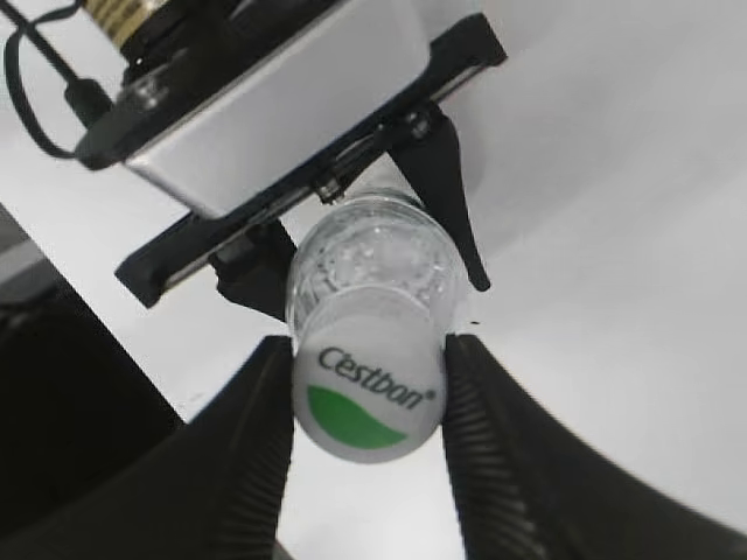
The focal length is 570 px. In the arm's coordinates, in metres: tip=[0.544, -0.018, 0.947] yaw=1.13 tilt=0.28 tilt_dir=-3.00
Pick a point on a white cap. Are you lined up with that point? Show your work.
White cap: pixel (370, 391)
Spot straight below the gripper: (370, 378)
Gap right in the picture ≈ 0.001 m
Gap up in the picture ≈ 0.002 m
Picture right, in the arm's axes = (cos(yaw), sin(yaw)) = (cos(1.13), sin(1.13)) = (0.427, 0.904)
Picture up, in the arm's axes = (-sin(yaw), cos(yaw)) = (-0.904, 0.427)
Move = gap right × picture right + gap up × picture up = 0.001 × (0.427, 0.904) + 0.002 × (-0.904, 0.427) = (-0.001, 0.002) m
Goal = tip + move = (0.544, -0.018) + (-0.001, 0.002) = (0.543, -0.016) m
Length of the move = √((-0.001)² + 0.002²) = 0.002 m
Lined up (within 0.02 m)? 0.002 < 0.02, so yes
